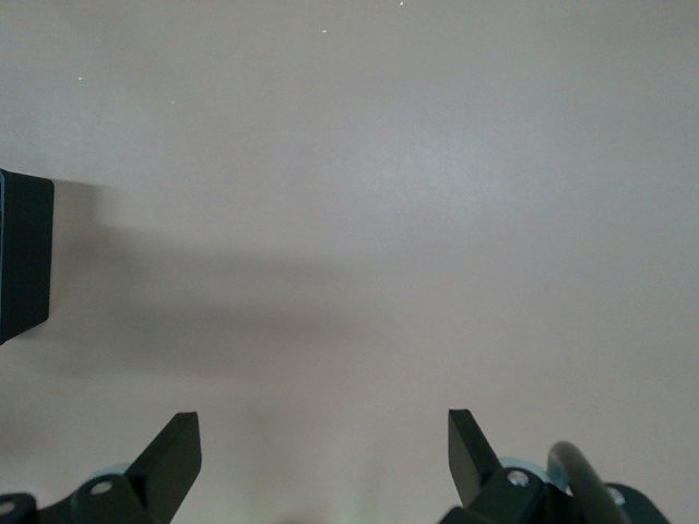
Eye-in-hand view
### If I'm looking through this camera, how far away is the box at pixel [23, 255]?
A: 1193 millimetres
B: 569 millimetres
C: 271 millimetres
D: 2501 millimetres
B: 569 millimetres

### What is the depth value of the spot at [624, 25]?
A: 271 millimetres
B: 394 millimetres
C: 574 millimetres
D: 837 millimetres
C: 574 millimetres

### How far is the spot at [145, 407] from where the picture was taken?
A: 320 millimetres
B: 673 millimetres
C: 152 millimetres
B: 673 millimetres

